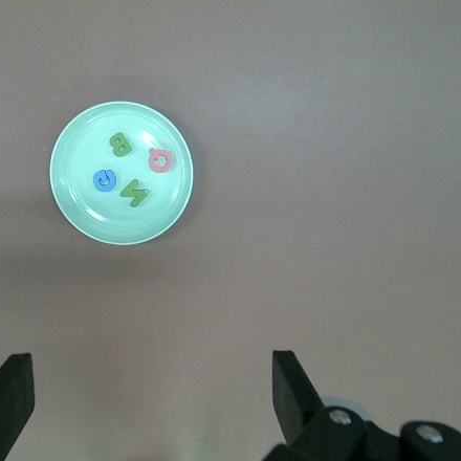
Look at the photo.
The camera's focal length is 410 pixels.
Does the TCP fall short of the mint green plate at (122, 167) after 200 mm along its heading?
Yes.
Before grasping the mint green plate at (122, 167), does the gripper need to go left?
Yes.
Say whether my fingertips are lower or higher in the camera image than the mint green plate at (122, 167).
Lower.
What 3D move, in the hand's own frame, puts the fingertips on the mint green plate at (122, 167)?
Left 67 mm / up 74 mm / forward 427 mm.
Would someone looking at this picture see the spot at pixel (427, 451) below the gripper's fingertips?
Yes.
